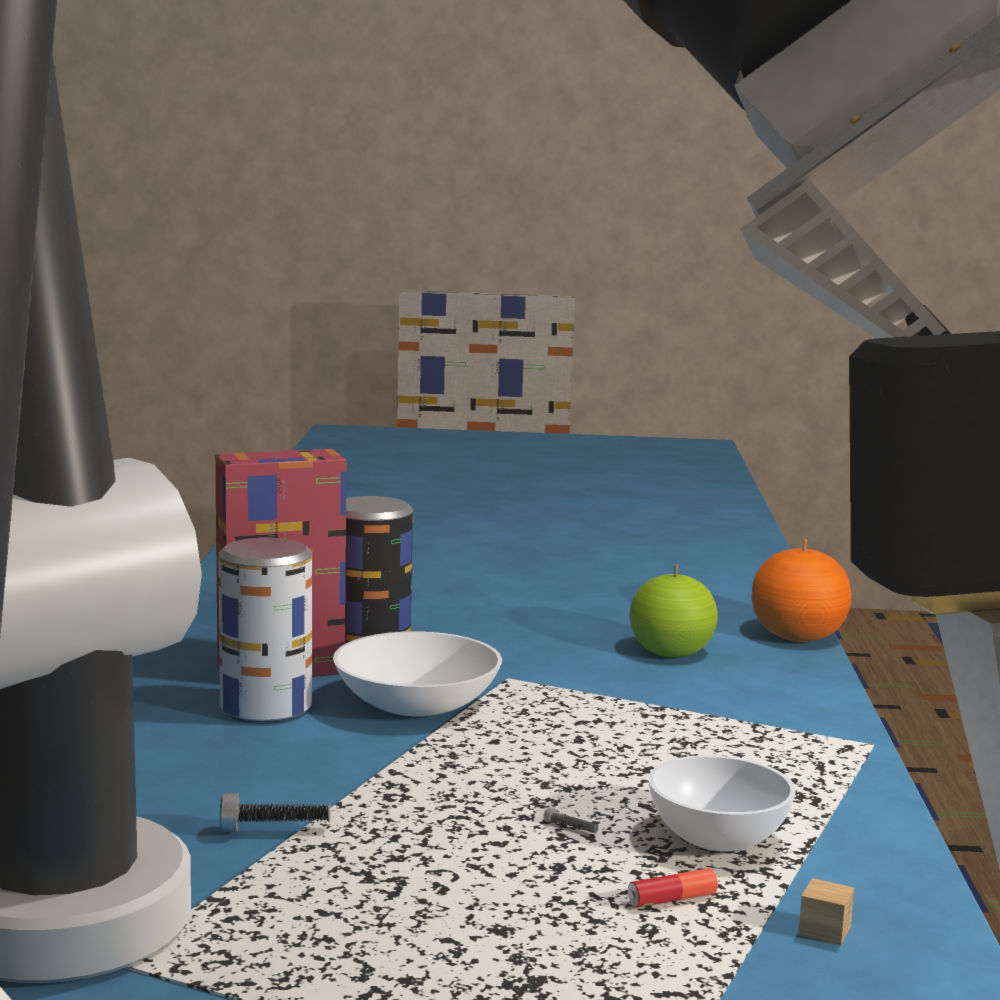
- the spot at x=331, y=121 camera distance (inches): 157.7
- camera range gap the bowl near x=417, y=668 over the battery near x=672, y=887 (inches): 13.3
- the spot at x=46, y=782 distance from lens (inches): 31.3
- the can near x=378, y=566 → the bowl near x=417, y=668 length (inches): 3.5
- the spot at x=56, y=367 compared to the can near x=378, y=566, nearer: spot at x=56, y=367
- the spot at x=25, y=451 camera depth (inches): 30.2
